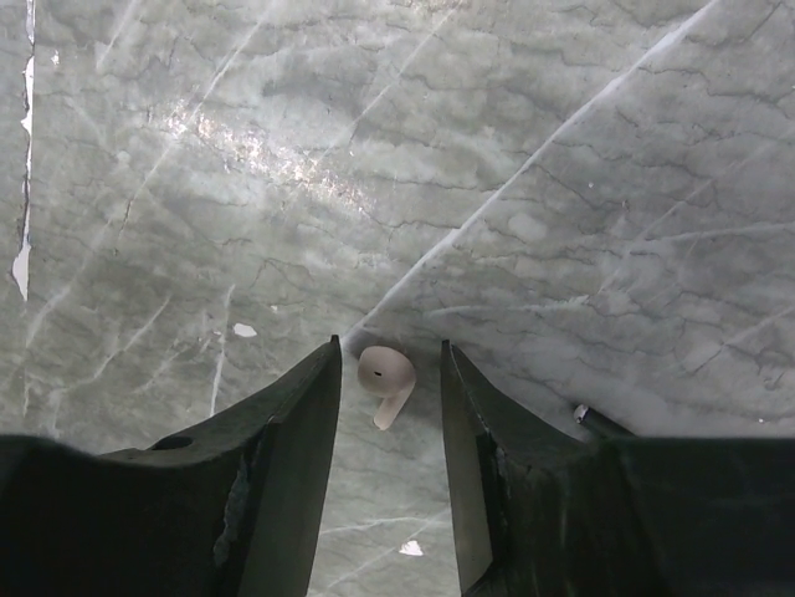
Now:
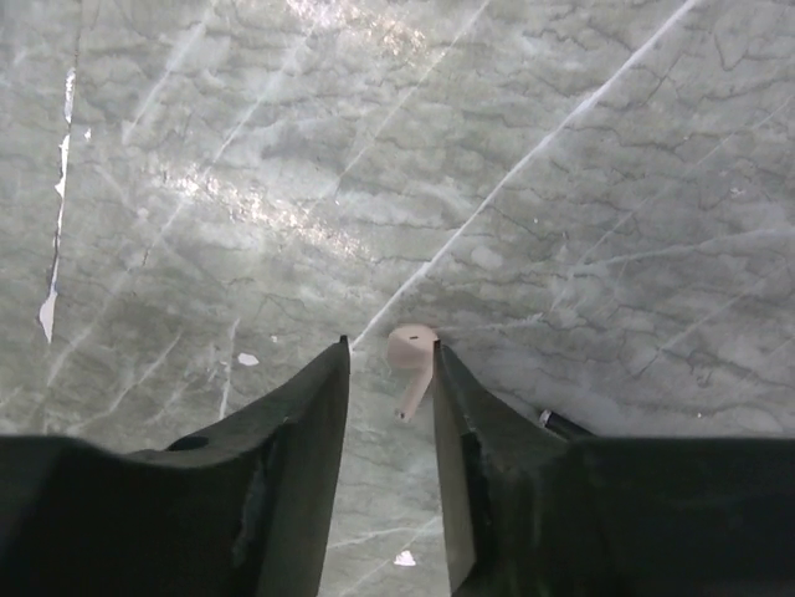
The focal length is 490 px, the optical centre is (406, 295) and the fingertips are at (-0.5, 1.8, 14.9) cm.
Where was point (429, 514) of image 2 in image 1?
[440, 505]
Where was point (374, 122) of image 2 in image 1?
[400, 54]
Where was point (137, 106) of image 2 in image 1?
[112, 24]
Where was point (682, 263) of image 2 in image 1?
[766, 244]
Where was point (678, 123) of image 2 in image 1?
[788, 67]
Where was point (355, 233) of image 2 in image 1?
[372, 191]
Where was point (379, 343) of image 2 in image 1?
[394, 320]
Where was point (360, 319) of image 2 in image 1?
[373, 291]
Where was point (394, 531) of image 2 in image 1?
[401, 520]
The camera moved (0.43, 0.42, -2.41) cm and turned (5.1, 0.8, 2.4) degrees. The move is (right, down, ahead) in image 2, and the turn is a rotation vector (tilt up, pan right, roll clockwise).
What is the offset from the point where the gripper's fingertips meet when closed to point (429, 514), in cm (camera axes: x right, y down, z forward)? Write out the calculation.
Same point in image 1: (440, 505)
Lens distortion: small
With the camera's turn undone = (440, 505) rotated by (-5.1, -0.8, -2.4) degrees = (445, 557)
Disparity in y = 557 - 514 = 43 px
Pixels from centre = 557 - 295 = 262 px
Depth = (focal length * move down - pixels from centre * move ahead) / disparity = (490 * 0.42 - 262 * (-2.41)) / 43 = (205.8 - (-631.42)) / 43 = 837.22 / 43 = 19.5 cm
Right of the camera = (x - centre x) * depth / focal length = (429 - 406) * 19.5 / 490 = 0.9 cm
Down from the camera = (y - centre y) * depth / focal length = (514 - 295) * 19.5 / 490 = 8.7 cm
Offset = (right, down, depth) - fingertips = (0.9, 8.7, 19.5) - (-0.5, 1.8, 14.9) = (1.4, 6.9, 4.6) cm
Would the fingertips close on that exact spot? no
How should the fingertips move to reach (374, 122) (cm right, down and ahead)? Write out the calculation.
Same point in image 1: (400, 54)
Lens distortion: small, but there's too little parallax to triangulate reliably
Estimated depth ~ 15.1 cm
Right of the camera = (x - centre x) * depth / focal length = (374 - 406) * 15.1 / 490 = -1.0 cm
Down from the camera = (y - centre y) * depth / focal length = (122 - 295) * 15.1 / 490 = -5.3 cm
Offset = (right, down, depth) - fingertips = (-1.0, -5.3, 15.1) - (-0.5, 1.8, 14.9) = (-0.5, -7.1, 0.2) cm
Would the fingertips close on that exact spot? no
